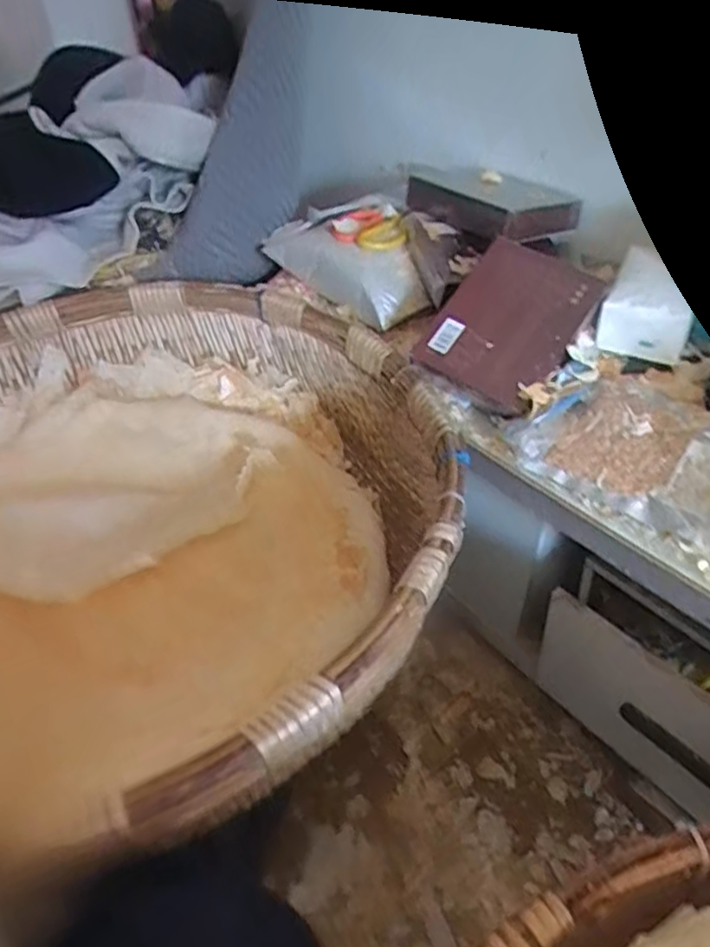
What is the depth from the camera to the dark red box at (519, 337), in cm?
73.4
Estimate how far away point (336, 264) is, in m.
0.881
